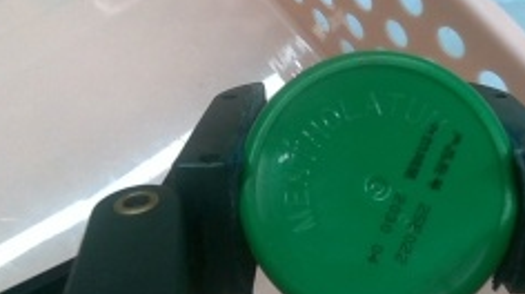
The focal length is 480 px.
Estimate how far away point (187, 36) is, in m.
0.188
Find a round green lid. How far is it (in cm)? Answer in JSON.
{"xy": [379, 190], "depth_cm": 7.8}
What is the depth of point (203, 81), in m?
0.184
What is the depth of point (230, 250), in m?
0.079
